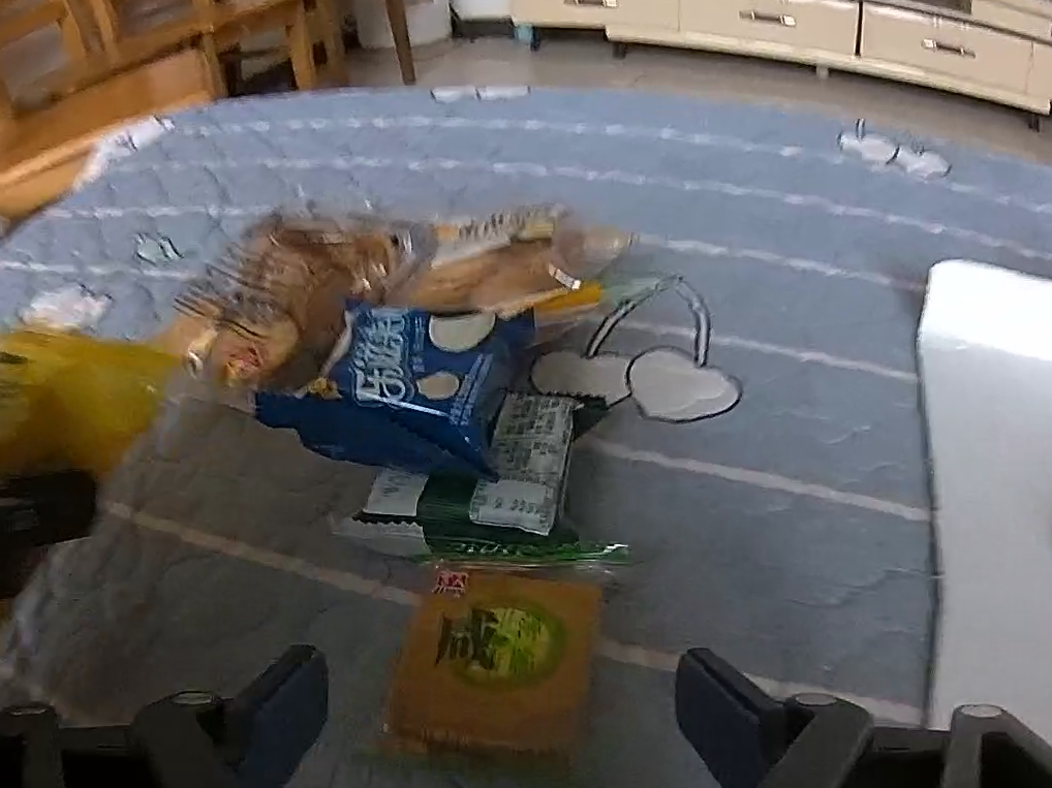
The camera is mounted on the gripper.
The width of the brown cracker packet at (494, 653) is 4 cm.
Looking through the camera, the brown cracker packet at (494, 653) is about 16 cm away.
